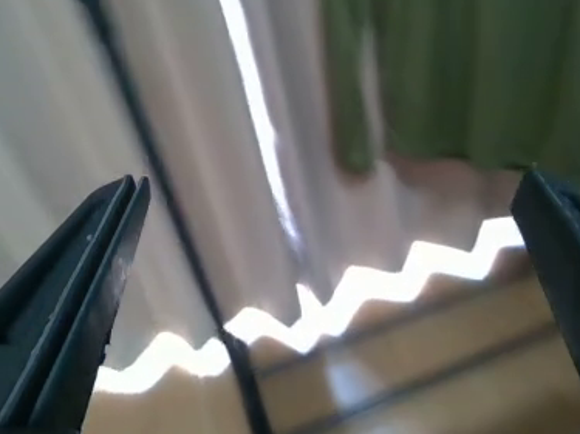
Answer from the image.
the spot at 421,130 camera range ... 851 mm.
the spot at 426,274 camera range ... 1215 mm.
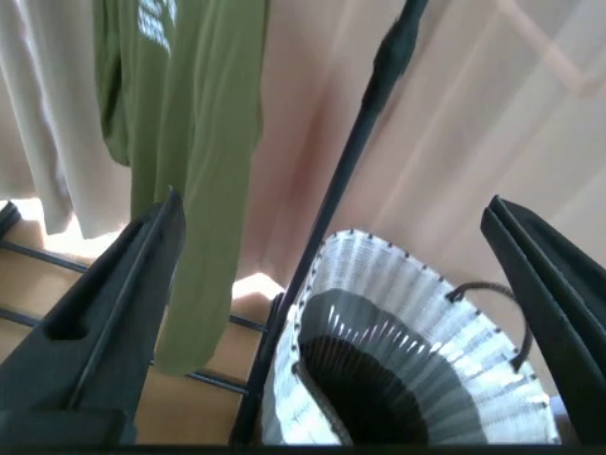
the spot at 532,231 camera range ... 160 mm.
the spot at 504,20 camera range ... 558 mm.
